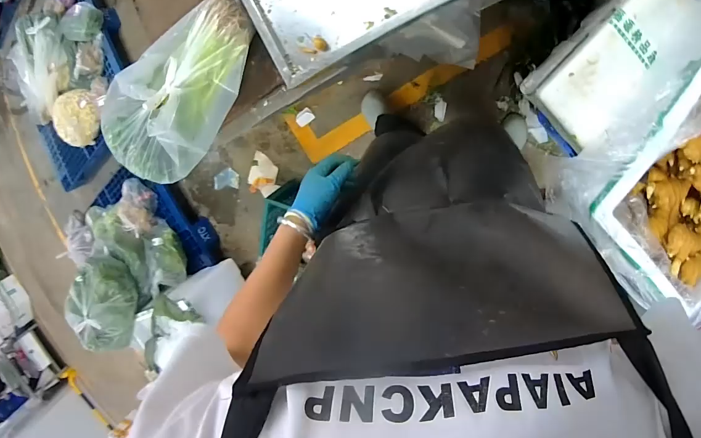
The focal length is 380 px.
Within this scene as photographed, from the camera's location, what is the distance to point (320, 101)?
142.4 centimetres

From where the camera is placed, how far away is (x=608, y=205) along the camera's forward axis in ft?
1.56

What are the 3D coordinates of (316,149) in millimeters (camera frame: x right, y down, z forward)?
(-142, -285, 1541)

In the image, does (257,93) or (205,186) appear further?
(205,186)

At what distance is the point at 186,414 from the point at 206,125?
0.77 metres

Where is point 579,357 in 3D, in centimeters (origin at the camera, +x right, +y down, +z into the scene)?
(14.4, 9.4, 20.0)

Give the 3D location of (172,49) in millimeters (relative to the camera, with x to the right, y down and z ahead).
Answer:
(-417, -375, 739)

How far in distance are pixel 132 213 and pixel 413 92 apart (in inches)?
54.86

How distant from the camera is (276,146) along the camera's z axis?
5.031 ft

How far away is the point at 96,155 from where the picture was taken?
6.032 ft

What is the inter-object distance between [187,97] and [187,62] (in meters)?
0.08

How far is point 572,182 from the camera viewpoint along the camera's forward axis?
1.759ft

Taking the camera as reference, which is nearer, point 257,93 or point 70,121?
point 257,93

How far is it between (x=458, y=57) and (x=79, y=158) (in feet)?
6.96

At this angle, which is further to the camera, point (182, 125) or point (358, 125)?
point (358, 125)

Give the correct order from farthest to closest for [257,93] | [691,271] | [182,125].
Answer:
[257,93], [182,125], [691,271]

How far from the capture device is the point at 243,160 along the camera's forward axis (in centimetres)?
165.0

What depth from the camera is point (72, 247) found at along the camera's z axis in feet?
5.85

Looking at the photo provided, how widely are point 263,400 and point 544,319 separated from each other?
17.5cm

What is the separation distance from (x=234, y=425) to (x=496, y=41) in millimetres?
1438

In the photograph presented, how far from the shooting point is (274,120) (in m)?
1.50

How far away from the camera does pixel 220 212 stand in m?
1.76

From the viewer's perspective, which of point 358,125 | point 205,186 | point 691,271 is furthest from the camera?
point 205,186
